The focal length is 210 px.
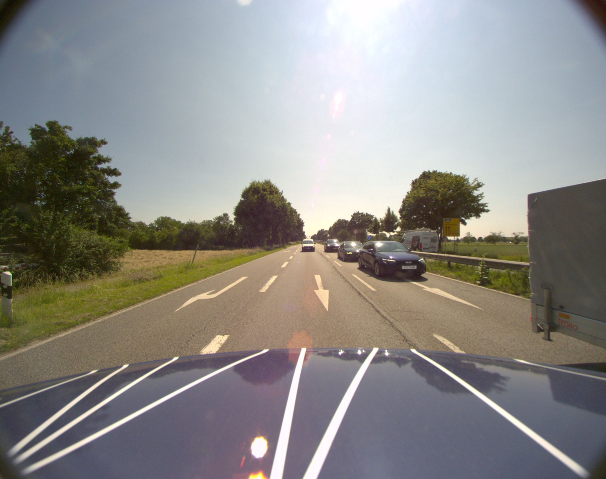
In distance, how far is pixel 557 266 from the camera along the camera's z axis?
2365 millimetres

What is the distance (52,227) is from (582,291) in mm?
19402

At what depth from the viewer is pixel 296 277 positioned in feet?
31.8

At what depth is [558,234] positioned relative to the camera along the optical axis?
2354 mm

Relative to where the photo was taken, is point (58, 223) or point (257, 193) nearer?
point (58, 223)

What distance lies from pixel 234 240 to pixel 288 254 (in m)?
43.0

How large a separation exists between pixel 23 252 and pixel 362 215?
7213 centimetres

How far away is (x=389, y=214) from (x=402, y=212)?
19330 millimetres

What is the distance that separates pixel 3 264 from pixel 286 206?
1264 inches

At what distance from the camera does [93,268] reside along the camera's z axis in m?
13.9

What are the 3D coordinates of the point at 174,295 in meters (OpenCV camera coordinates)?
(-4.16, 1.73, 6.86)

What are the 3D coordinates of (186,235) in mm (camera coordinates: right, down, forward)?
(-31815, -1742, 57429)

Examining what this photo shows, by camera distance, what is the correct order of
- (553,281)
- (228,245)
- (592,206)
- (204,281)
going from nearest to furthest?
(592,206), (553,281), (204,281), (228,245)

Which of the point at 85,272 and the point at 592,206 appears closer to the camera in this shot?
the point at 592,206

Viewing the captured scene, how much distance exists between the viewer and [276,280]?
355 inches

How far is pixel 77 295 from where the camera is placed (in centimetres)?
675

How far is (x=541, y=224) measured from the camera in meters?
2.53

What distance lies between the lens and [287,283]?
8251 millimetres

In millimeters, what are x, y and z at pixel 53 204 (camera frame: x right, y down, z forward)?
(-17241, -2575, 14637)

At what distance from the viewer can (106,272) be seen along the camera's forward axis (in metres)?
14.8

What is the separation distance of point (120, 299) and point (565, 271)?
9.26 m

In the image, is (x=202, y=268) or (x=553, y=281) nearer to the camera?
(x=553, y=281)

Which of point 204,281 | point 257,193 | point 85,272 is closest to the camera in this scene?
point 204,281
